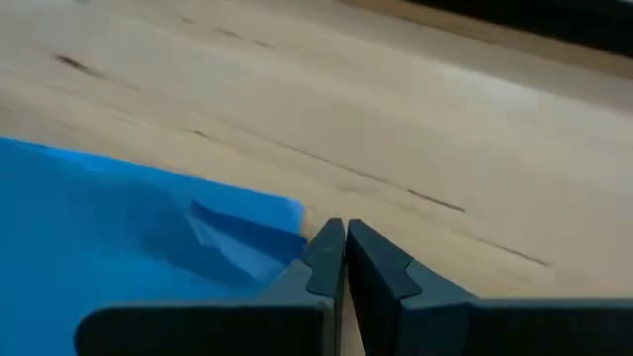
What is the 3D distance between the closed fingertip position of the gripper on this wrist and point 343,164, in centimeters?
3.1

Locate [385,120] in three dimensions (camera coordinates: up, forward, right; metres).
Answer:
(0.025, 0.135, 0.029)

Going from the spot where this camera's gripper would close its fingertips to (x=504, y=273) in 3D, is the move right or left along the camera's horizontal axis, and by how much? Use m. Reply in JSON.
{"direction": "right", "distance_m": 0.055}

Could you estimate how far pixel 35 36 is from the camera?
0.16m

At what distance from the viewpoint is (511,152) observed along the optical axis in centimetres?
12.7

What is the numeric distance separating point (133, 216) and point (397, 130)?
109mm

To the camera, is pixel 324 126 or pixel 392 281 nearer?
pixel 392 281

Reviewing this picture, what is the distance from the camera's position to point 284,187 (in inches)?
4.94

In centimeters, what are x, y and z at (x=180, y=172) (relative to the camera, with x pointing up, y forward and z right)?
(0.3, 13.0, -5.5)

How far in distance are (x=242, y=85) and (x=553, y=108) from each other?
0.13 m

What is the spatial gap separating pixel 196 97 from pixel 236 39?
1.44 inches

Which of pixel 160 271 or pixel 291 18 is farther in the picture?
pixel 291 18

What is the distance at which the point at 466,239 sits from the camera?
11.5 centimetres

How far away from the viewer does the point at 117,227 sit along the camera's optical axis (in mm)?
120

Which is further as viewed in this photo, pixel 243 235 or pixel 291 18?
pixel 291 18

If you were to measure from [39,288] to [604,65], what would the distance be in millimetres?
242

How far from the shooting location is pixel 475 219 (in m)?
0.12

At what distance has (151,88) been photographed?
0.15 metres

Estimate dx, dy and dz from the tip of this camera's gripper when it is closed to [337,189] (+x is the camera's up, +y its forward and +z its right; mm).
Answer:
(15, 15, -2)

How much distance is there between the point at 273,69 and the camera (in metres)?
0.15

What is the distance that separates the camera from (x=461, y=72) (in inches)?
5.57

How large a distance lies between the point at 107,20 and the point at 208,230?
0.13 metres

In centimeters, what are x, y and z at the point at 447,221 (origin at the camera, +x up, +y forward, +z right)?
(-1.5, 11.8, 4.8)

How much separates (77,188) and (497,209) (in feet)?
0.53

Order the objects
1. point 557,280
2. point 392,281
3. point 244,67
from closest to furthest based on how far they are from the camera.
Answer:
point 392,281
point 557,280
point 244,67

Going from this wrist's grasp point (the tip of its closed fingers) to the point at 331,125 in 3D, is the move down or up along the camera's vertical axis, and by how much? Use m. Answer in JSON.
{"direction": "up", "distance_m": 0.041}

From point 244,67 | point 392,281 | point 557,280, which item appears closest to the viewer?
point 392,281
